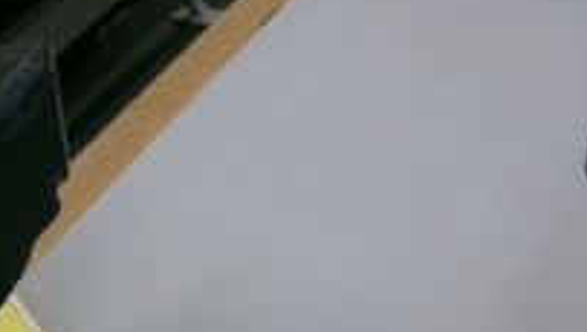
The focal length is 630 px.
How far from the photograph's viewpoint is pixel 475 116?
35.1 centimetres

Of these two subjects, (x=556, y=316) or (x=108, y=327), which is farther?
(x=108, y=327)

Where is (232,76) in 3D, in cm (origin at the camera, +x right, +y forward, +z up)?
(-4.7, 48.0, 7.0)

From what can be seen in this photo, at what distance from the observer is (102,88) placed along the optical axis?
1.99m

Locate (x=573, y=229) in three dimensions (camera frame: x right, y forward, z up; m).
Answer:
(0.123, 0.282, -0.027)

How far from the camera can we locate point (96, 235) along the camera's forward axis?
0.41 meters

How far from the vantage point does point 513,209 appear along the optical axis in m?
0.30

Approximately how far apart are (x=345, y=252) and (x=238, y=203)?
3.36 inches

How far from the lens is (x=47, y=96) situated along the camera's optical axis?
0.303 ft

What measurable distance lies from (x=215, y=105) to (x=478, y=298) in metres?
0.25

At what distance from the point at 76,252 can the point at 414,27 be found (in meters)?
0.27

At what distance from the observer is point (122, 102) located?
73.75 inches

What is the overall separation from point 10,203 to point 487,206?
26.1 centimetres

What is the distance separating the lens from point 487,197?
31.2cm

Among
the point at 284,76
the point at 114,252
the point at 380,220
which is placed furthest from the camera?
the point at 284,76

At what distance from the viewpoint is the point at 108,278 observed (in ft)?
1.25

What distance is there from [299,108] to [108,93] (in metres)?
1.65

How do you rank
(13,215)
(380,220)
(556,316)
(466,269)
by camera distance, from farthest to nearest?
(380,220)
(466,269)
(556,316)
(13,215)

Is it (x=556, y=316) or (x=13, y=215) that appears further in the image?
(x=556, y=316)

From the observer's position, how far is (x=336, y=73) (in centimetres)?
43.1

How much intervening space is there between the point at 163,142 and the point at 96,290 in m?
0.12

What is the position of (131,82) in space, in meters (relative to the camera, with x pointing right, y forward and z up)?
(-0.506, 1.936, 0.264)

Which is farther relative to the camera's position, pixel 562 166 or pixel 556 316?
pixel 562 166
